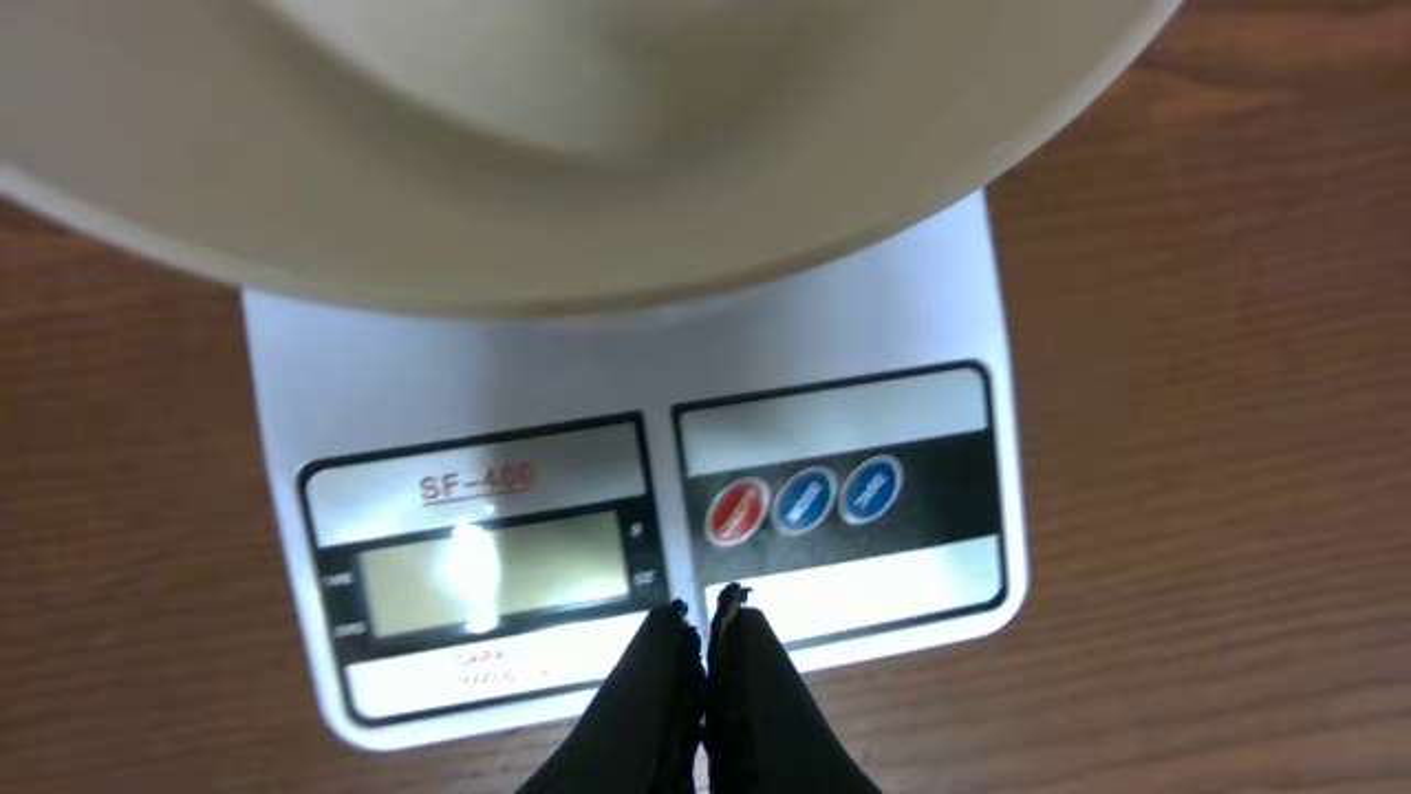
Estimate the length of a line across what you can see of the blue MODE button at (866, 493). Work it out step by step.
True size ≈ 1.7 cm
Edges: (842, 518), (898, 462)
Size in the image = √((898 − 842)² + (518 − 462)²) = 79 px
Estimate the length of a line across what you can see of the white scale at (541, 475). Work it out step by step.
True size ≈ 15.0 cm
Edges: (280, 526), (1014, 428)
Size in the image = √((1014 − 280)² + (526 − 428)²) = 741 px
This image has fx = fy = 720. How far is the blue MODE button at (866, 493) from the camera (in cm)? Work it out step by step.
Distance = focal length × true size ÷ size in the image = 720 × 1.7 ÷ 79 = 15.5 cm
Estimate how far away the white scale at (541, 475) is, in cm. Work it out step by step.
Distance = focal length × true size ÷ size in the image = 720 × 15.0 ÷ 741 = 14.6 cm
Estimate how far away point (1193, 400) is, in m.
0.179
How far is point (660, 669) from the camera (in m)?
0.076
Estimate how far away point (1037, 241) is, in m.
0.176
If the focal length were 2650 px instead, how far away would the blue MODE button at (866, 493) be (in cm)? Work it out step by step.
Distance = focal length × true size ÷ size in the image = 2650 × 1.7 ÷ 79 = 57.0 cm
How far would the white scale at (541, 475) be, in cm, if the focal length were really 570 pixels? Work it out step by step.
Distance = focal length × true size ÷ size in the image = 570 × 15.0 ÷ 741 = 11.5 cm
